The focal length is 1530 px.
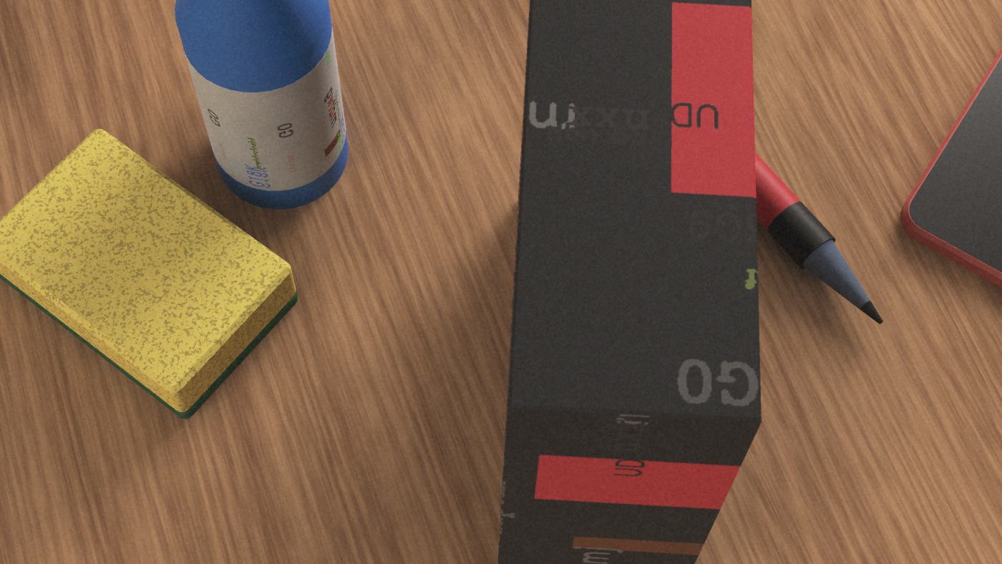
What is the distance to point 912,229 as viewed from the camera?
1.981 ft

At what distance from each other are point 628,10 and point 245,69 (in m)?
0.160

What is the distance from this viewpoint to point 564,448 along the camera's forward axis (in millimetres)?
390

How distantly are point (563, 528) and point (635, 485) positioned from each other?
45 mm

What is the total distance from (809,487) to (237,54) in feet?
0.842

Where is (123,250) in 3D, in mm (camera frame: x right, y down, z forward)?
(-140, -12, 569)

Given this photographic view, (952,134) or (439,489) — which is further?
(952,134)

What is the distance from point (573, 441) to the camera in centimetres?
38.6

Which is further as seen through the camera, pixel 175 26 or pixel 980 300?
pixel 175 26

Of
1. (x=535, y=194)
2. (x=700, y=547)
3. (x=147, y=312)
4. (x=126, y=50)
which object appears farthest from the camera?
(x=126, y=50)

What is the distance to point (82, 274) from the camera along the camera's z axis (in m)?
0.564

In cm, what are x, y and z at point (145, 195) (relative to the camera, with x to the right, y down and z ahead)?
(-13.4, -3.3, 57.9)

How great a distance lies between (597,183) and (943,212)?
0.258 meters

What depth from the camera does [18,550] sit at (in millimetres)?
546

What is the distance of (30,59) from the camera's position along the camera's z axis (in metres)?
0.639

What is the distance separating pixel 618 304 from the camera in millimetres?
380

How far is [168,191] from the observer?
580 millimetres
